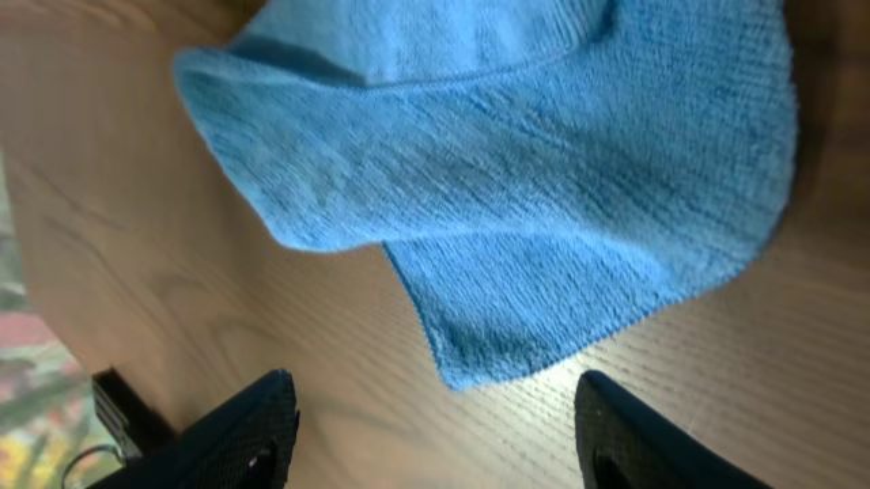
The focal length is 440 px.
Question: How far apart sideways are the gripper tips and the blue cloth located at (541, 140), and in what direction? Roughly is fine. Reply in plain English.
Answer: For the fingers to line up with the blue cloth, the hand should shift 0.04 m right.

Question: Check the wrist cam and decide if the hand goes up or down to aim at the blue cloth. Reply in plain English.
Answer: To aim directly at the blue cloth, the end effector must shift, in its own camera frame, up.

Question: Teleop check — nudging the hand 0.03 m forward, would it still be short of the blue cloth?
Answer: Yes.

